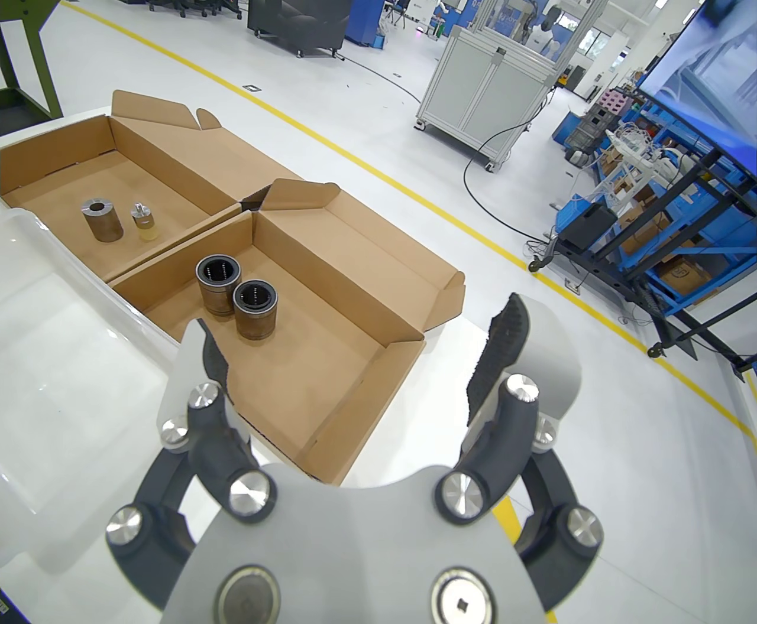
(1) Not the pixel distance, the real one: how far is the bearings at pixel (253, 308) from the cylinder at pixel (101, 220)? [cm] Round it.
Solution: 26 cm
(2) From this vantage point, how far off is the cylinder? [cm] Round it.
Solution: 37 cm
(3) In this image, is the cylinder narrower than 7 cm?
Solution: Yes
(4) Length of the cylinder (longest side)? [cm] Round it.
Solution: 6 cm
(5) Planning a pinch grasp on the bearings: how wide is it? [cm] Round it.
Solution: 5 cm
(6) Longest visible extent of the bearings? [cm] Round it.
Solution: 8 cm
